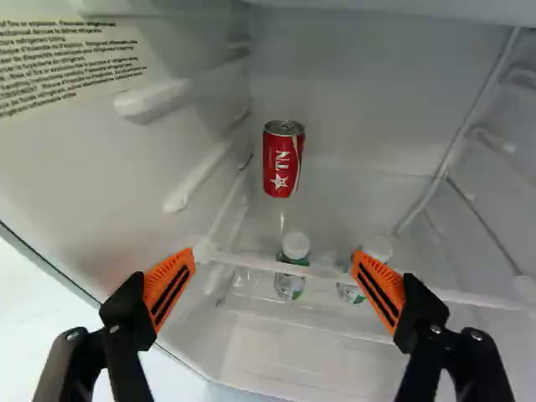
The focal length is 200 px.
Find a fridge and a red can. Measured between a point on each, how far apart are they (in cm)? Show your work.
Fridge: at (138, 104), depth ≈ 12.9 cm
Red can: at (283, 136), depth ≈ 25.0 cm
Difference in the image plane ≈ 10.2 cm
Depth difference = 25.0 - 12.9 = 12.1 cm
Total distance = √(difference in the image plane² + depth difference²) = √(10.2² + 12.1²) = 15.8 cm
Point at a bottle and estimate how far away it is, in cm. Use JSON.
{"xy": [289, 285], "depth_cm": 33.7}
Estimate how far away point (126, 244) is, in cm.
14.3
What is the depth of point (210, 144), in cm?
24.3
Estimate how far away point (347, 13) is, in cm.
27.3
